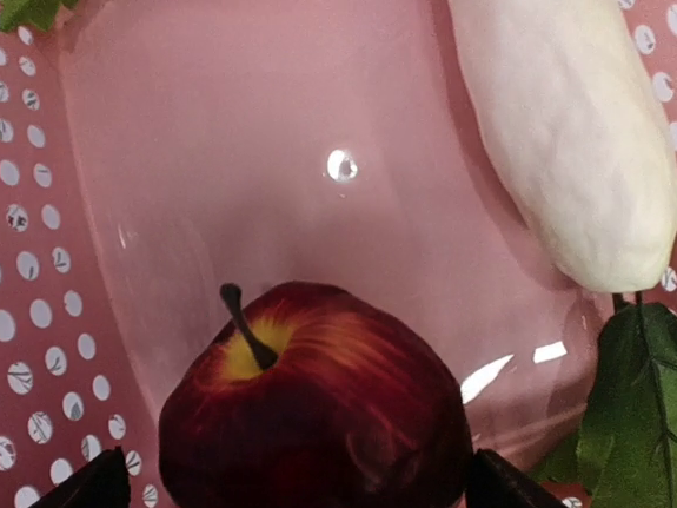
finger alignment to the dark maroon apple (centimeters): right: 0 / up: 3
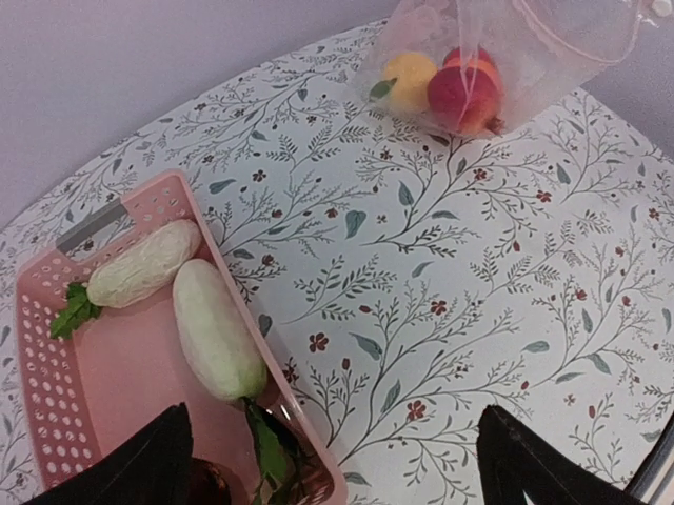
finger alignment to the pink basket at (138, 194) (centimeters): left: 17 / up: 1
